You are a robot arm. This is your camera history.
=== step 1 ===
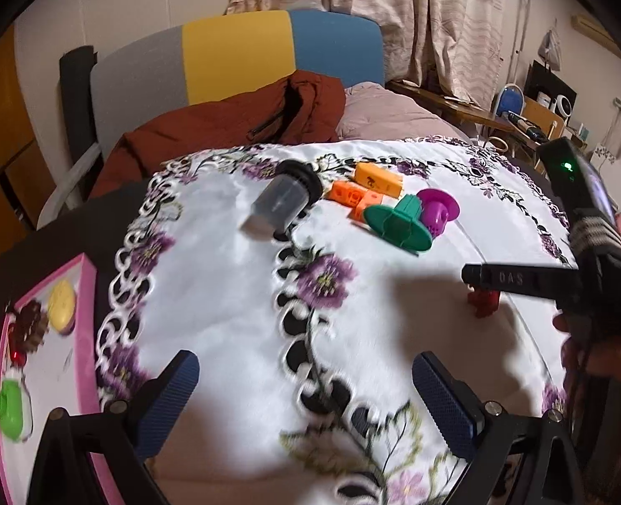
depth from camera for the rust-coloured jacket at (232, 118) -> Depth: 0.610 m.
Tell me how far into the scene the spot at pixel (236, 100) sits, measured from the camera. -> Looks like 0.660 m.
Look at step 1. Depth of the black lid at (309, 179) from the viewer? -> The black lid at (309, 179) sits about 0.258 m away.
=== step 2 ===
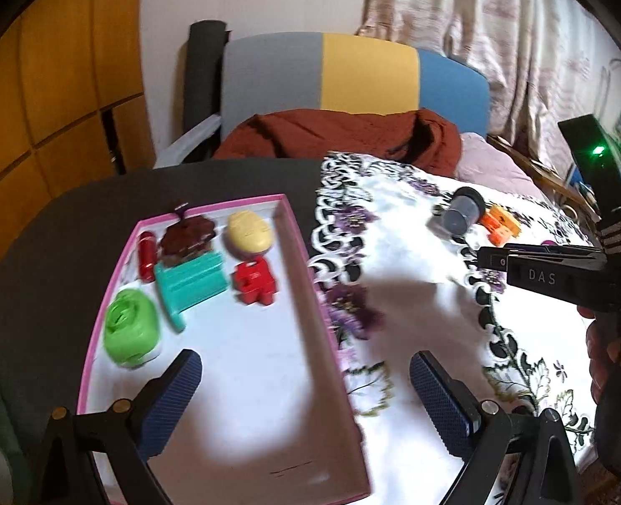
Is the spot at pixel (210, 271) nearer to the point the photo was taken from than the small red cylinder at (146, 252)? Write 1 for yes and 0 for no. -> 1
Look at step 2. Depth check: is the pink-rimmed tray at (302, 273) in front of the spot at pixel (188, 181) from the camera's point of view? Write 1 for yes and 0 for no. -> 1
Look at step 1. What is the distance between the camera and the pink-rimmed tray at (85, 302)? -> It's roughly 0.179 m from the lens.
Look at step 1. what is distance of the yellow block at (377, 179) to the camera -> 0.322 m from the camera.
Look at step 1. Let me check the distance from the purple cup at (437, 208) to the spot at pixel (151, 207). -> Looks like 0.364 m.
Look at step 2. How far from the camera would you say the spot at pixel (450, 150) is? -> Somewhere near 0.652 m.
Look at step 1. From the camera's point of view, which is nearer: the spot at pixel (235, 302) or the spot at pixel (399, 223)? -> I'd say the spot at pixel (235, 302).
